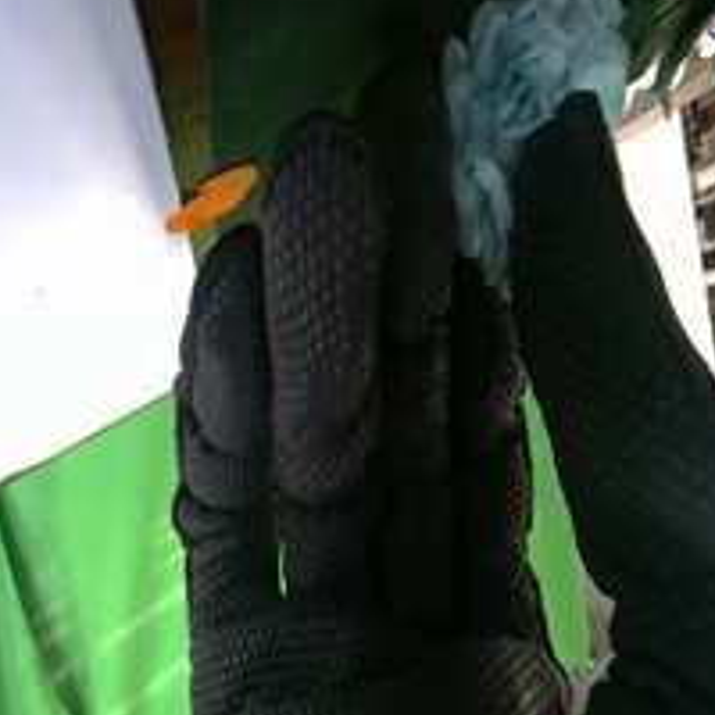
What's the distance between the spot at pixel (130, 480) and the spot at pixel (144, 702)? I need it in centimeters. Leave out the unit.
33.8
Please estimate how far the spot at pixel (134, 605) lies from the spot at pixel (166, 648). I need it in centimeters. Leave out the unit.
10.8
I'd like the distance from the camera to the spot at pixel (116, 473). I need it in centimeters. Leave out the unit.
109.8
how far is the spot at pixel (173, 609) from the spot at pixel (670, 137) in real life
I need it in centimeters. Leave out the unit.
292.8
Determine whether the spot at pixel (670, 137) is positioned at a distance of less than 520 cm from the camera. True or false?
True
